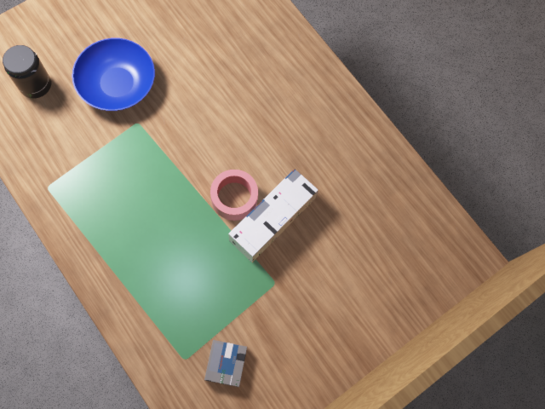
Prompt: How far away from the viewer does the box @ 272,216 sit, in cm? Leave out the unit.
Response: 136

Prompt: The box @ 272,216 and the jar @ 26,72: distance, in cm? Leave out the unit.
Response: 63

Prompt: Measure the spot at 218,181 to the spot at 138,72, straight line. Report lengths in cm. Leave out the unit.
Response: 35

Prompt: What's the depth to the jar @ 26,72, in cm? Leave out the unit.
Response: 137

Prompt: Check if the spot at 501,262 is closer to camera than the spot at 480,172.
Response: yes

